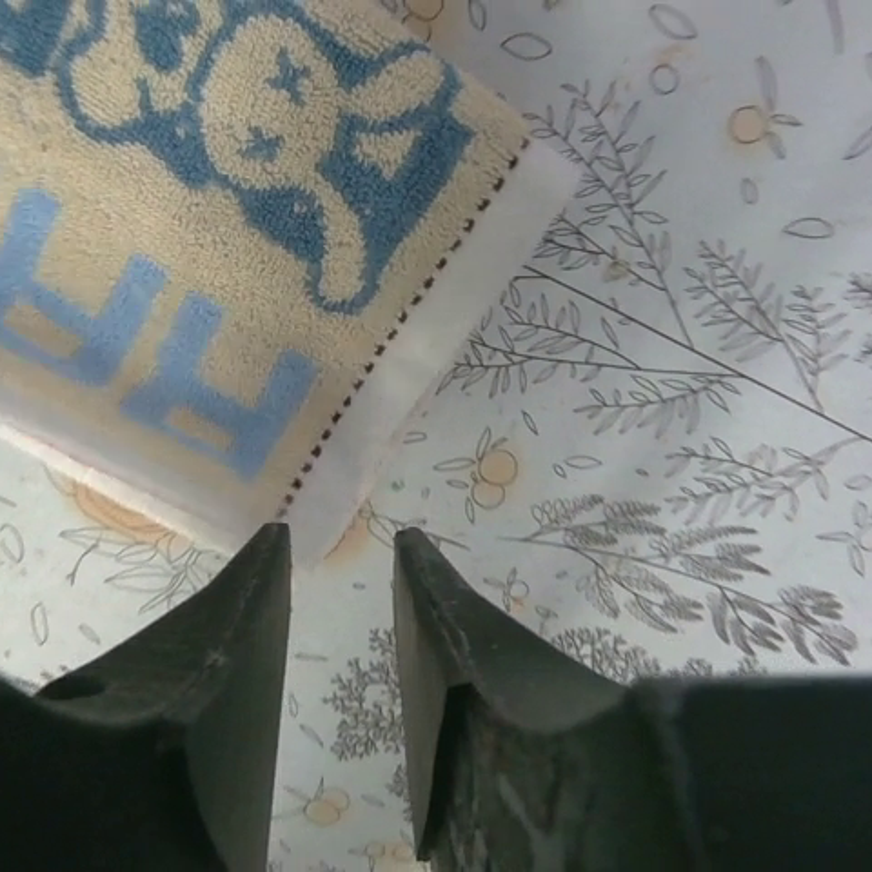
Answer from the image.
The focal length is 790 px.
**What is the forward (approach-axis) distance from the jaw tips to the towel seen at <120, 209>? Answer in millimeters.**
Approx. 65 millimeters.

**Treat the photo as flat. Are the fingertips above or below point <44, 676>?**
Above.

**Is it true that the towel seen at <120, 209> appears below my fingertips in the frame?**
No.

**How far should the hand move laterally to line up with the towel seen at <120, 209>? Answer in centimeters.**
4.8 centimeters to the left.

